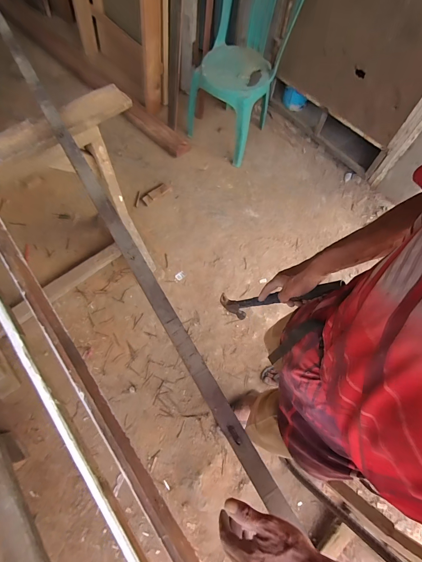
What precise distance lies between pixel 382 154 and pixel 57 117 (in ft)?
5.396

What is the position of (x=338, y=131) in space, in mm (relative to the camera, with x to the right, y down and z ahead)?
(802, -931, 1794)

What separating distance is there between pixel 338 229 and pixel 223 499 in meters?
1.535

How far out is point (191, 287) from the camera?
150.0 centimetres

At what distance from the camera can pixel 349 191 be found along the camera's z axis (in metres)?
1.763

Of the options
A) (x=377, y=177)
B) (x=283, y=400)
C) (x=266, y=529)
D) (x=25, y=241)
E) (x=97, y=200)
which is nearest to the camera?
(x=266, y=529)

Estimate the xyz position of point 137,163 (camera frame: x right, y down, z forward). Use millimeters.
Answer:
(-471, -748, 1833)

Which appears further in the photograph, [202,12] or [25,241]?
[202,12]

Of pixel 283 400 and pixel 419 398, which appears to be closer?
pixel 419 398

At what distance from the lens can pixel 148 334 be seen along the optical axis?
1.379 metres

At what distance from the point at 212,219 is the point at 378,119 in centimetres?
102.8

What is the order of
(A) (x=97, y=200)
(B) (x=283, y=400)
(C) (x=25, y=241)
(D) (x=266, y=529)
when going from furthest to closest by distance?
(C) (x=25, y=241) > (A) (x=97, y=200) > (B) (x=283, y=400) > (D) (x=266, y=529)

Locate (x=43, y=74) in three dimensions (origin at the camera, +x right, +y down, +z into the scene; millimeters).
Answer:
(-1077, -1319, 1860)

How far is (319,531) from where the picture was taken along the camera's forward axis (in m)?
1.020

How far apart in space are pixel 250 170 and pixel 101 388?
5.026 feet

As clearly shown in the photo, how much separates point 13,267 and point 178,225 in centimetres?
109.2

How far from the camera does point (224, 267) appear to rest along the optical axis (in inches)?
60.73

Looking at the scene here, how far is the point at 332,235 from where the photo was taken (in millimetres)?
1695

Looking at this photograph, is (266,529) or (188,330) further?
(188,330)

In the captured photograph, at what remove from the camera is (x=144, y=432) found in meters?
1.172

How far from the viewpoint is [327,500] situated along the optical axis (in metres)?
0.876

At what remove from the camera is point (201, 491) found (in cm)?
105.1

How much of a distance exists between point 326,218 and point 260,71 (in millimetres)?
889
